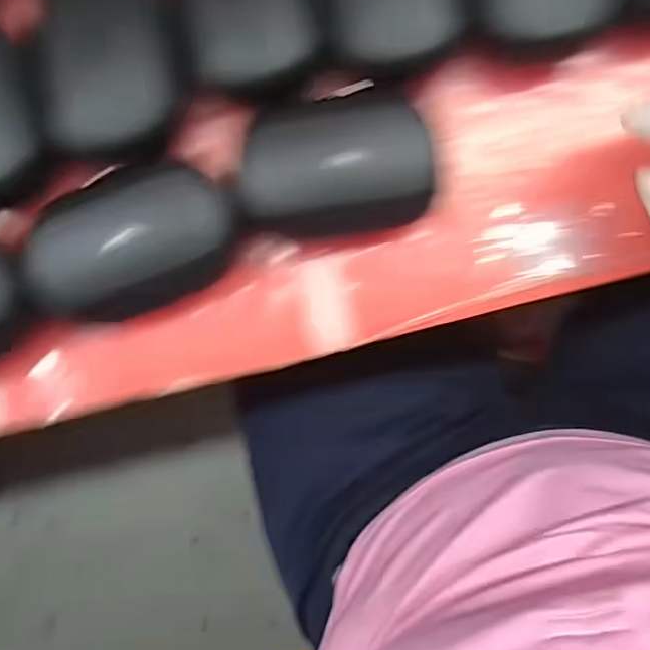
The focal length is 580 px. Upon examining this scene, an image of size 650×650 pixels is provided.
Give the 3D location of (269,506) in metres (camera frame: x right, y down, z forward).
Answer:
(-0.043, 0.140, 0.468)

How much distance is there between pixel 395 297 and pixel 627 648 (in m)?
0.150

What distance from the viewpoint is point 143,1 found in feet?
0.759

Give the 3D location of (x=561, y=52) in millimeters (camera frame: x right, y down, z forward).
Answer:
(103, -118, 243)

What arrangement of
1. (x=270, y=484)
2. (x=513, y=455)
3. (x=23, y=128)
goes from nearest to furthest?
(x=23, y=128), (x=513, y=455), (x=270, y=484)

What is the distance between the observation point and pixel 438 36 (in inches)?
9.20

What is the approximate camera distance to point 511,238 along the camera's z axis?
0.844ft

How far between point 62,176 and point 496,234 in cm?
18.8

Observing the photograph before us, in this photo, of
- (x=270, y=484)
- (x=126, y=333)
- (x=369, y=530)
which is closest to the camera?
(x=126, y=333)

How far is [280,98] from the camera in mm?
237

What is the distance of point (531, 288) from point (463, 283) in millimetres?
30

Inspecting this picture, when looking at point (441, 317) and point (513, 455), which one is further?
point (513, 455)

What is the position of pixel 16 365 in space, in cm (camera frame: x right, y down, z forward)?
(-13.6, 1.7, 26.1)

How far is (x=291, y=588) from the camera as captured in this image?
1.484 ft

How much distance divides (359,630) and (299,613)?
0.125 m

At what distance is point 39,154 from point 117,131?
0.107ft

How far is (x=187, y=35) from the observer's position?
231 mm

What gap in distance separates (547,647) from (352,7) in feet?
0.821

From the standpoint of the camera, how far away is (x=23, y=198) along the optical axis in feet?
0.766

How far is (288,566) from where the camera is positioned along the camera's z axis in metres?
0.451

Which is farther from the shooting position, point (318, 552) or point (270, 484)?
point (270, 484)

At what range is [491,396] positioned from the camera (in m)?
0.458

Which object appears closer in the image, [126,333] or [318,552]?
[126,333]
